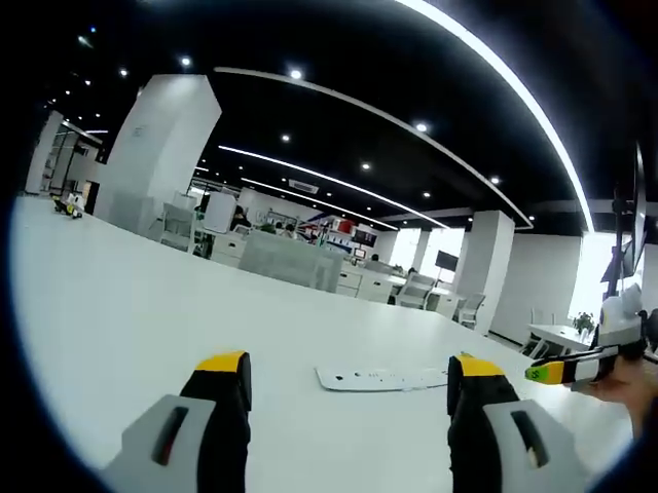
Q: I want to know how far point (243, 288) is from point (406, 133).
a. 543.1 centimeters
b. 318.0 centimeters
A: b
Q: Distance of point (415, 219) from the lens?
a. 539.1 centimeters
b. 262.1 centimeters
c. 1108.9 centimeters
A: a
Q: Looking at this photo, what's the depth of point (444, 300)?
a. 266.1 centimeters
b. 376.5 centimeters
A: a
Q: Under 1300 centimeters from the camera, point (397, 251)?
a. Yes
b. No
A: a
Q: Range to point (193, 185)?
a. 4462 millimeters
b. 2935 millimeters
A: a
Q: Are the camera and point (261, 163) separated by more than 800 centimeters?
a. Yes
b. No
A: b
